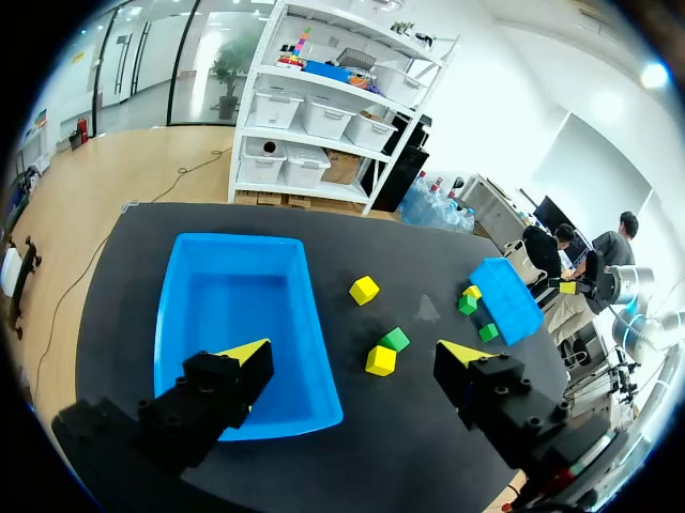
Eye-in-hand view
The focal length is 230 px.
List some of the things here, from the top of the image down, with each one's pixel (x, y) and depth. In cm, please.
- white plastic storage bin: [393, 83]; 111.5 cm
- white plastic storage bin: [276, 107]; 105.2 cm
- white plastic storage bin: [323, 118]; 118.7 cm
- white plastic storage bin: [373, 134]; 136.9 cm
- white plastic storage bin: [305, 166]; 138.7 cm
- white plastic storage bin: [257, 166]; 127.7 cm
- plastic water bottle: [420, 184]; 194.5 cm
- white chair: [515, 251]; 161.8 cm
- yellow cube: [364, 289]; 34.0 cm
- large blue plastic tray: [221, 292]; 26.8 cm
- green cube: [467, 305]; 42.6 cm
- small blue plastic tray: [515, 312]; 41.4 cm
- green cube: [489, 331]; 39.7 cm
- green cube: [396, 340]; 29.6 cm
- yellow cube: [381, 361]; 26.8 cm

